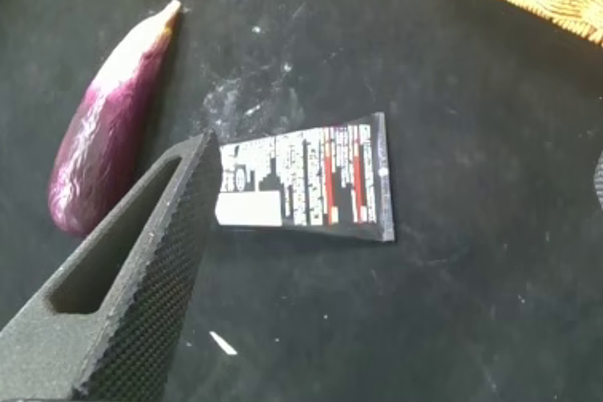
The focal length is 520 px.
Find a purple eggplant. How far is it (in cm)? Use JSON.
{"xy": [94, 163], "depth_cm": 33.0}
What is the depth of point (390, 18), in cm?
32.5
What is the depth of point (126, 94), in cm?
34.2
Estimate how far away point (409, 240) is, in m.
0.296
